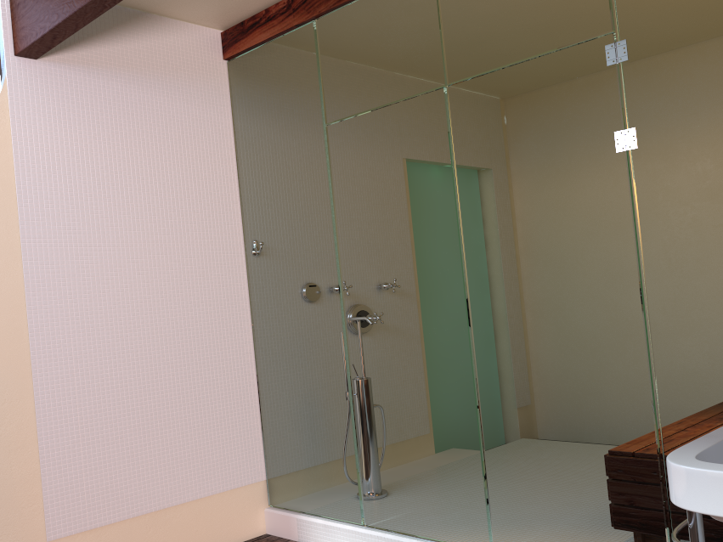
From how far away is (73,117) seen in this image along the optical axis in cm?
325

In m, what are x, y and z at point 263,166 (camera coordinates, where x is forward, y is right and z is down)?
(3.65, -0.47, -0.50)

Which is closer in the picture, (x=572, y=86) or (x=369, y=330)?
(x=572, y=86)

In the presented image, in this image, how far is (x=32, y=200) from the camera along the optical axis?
121 inches

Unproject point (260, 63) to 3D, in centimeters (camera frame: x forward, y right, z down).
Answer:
(366, -48, -100)

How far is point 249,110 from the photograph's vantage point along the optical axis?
3728 millimetres

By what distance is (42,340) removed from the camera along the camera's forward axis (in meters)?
3.05

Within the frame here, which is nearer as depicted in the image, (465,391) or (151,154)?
(465,391)

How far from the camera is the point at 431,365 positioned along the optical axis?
2.94m

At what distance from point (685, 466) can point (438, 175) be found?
1.70 metres

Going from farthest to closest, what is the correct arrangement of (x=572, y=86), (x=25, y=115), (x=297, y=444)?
(x=297, y=444) > (x=25, y=115) > (x=572, y=86)

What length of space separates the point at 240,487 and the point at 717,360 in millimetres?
2338

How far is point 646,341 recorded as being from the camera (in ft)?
7.59

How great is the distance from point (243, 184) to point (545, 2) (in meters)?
1.78

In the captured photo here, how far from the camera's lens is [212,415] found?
3563 mm

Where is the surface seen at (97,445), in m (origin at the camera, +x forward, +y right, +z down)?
(3.17, -1.10, 0.73)

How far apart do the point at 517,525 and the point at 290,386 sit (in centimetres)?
131

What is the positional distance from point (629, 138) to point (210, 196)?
207 centimetres

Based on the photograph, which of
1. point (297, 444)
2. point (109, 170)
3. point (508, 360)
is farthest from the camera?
point (297, 444)

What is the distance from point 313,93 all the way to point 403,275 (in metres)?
0.97

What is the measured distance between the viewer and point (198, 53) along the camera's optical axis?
3.75m

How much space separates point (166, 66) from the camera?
3.61m
